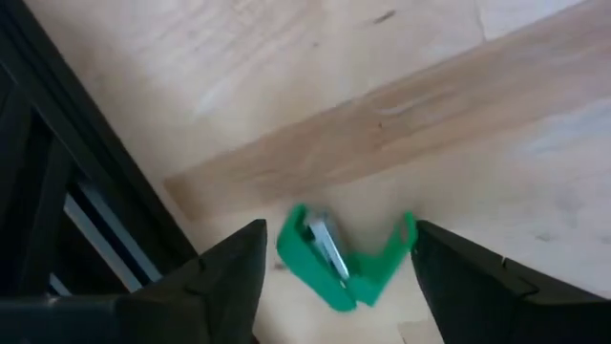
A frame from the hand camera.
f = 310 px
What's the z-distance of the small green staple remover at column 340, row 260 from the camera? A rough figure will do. 11 cm.
